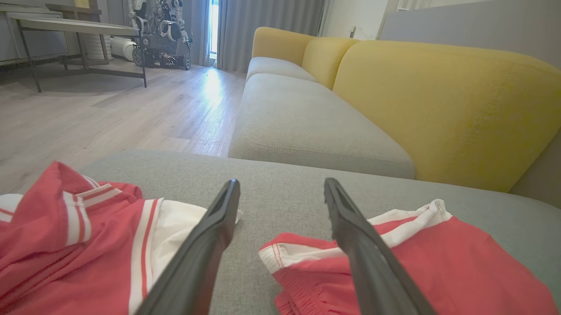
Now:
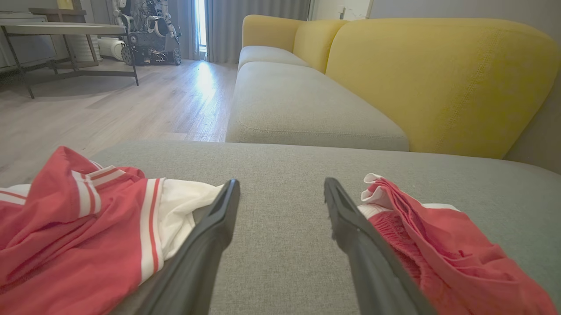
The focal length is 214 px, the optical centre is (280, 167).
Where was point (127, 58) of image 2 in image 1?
[138, 60]
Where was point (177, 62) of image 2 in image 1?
[186, 67]
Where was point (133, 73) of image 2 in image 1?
[142, 75]
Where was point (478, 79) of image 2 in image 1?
[489, 111]
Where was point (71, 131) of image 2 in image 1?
[74, 128]
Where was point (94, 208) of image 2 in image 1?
[84, 236]
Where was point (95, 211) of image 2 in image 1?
[84, 239]
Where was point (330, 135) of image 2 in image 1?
[335, 156]
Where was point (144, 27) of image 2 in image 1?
[157, 30]
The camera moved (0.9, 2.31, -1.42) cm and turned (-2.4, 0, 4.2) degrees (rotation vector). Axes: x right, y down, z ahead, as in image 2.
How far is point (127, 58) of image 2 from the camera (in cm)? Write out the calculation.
In image 1: (138, 60)
Lens distortion: small
Without the rotation = (138, 60) rotated by (2.4, 0, -4.2) degrees = (127, 60)
Disparity in y = 60 - 58 = 2 px, too small to triangulate
Estimated depth: about 256.0 cm
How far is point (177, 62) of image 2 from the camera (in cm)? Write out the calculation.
In image 1: (186, 67)
Lens distortion: small
Without the rotation = (186, 67) rotated by (2.4, 0, -4.2) degrees = (177, 63)
Disparity in y = 63 - 62 = 1 px, too small to triangulate
Estimated depth: about 280.2 cm
